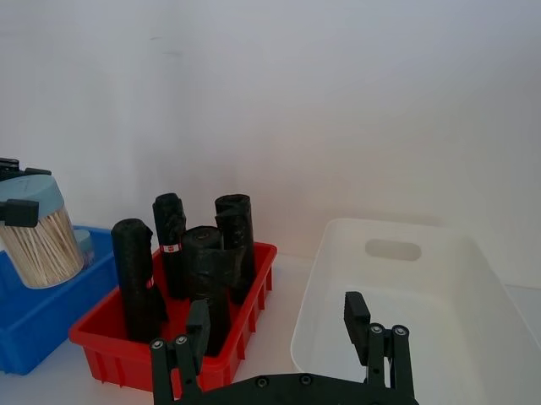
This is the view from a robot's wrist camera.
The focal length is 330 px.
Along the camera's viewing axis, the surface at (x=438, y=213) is 21 in out.
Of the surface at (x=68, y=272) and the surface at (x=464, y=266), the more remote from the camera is the surface at (x=464, y=266).
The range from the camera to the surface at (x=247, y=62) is 20 in.
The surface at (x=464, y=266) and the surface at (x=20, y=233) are 19 in apart.
